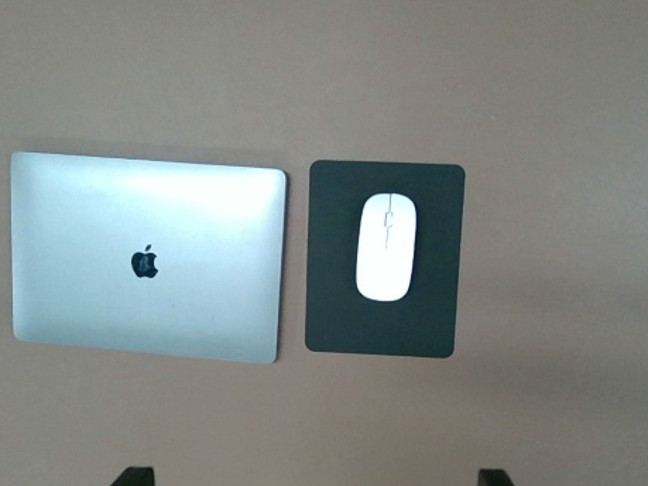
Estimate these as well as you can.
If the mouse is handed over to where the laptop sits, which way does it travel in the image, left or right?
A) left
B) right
A
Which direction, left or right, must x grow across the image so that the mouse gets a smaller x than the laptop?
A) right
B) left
B
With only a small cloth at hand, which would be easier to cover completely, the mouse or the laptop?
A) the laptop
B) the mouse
B
